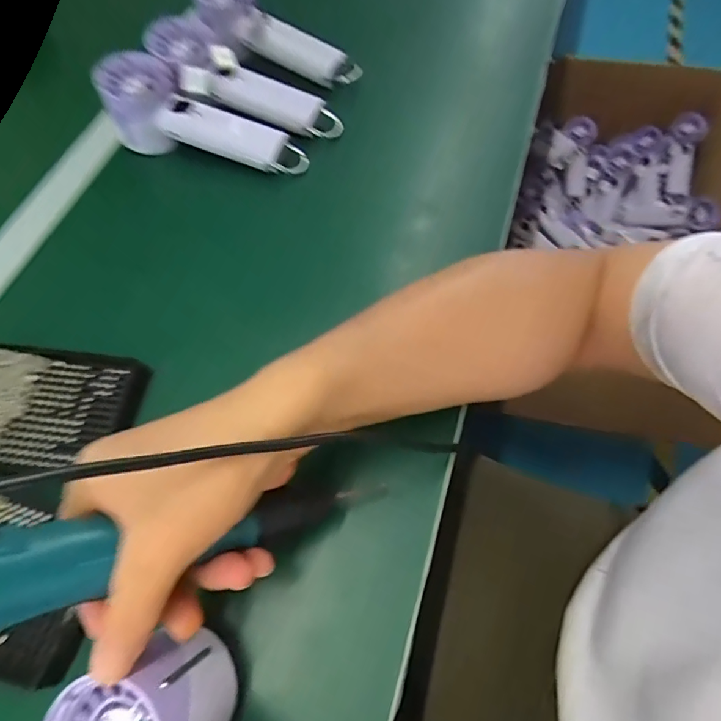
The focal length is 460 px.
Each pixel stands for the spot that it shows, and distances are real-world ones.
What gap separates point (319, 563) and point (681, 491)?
0.748 ft

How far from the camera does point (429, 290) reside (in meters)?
0.277

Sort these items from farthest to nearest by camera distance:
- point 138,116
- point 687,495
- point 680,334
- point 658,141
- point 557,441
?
point 658,141, point 557,441, point 138,116, point 687,495, point 680,334

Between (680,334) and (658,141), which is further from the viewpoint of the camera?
(658,141)

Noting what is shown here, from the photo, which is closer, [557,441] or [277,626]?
[277,626]

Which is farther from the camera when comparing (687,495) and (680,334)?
(687,495)

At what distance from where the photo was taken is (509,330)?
284mm

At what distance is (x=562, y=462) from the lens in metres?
0.995

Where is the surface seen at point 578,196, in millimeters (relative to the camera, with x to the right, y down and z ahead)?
(537, -404, 1128)

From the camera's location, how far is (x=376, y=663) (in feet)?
0.904

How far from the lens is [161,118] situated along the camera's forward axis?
1.385ft

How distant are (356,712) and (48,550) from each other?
0.189m

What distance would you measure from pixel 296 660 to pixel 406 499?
0.118 m

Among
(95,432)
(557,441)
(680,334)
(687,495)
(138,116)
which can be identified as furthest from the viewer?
(557,441)

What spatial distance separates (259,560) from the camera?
228 mm

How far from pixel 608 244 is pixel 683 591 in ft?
3.304

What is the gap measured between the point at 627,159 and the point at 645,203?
118mm

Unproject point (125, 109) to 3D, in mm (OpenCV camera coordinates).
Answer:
(-214, -228, 417)

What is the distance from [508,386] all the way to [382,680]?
195mm

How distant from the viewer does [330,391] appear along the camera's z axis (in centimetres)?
22.6

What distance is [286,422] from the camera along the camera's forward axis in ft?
0.697

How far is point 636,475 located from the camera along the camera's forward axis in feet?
3.179

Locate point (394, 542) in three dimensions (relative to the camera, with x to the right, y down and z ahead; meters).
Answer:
(0.023, 0.124, 0.312)
